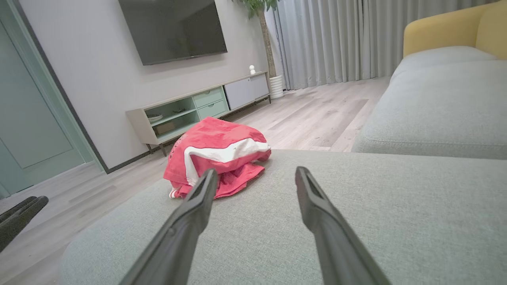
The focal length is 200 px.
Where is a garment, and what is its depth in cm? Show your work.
Location: (222, 145)
Edge pixels: (170, 152), (259, 173)
Apparent size = √((259 − 170)² + (173 − 152)²) = 91 px
Real size ≈ 18.3 cm
Distance = focal length × real size ÷ apparent size = 200 × 18.3 ÷ 91 = 40.2 cm
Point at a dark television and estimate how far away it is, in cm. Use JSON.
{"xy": [175, 28], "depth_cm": 214.0}
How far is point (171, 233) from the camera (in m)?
0.069
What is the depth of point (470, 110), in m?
0.462
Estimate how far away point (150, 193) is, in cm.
47.1
